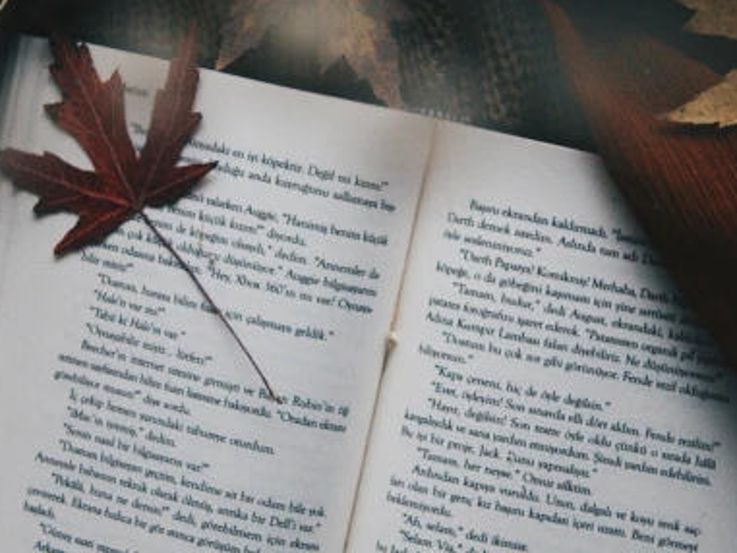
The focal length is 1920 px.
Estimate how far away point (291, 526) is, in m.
0.604
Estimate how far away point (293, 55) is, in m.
0.607
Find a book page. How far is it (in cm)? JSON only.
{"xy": [540, 507], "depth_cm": 60.1}
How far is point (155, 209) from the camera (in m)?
0.604
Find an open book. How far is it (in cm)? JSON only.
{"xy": [385, 480], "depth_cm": 60.3}
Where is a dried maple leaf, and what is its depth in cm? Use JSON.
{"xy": [117, 159], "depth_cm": 60.1}
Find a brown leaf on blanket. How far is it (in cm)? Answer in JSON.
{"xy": [335, 6], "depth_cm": 59.9}
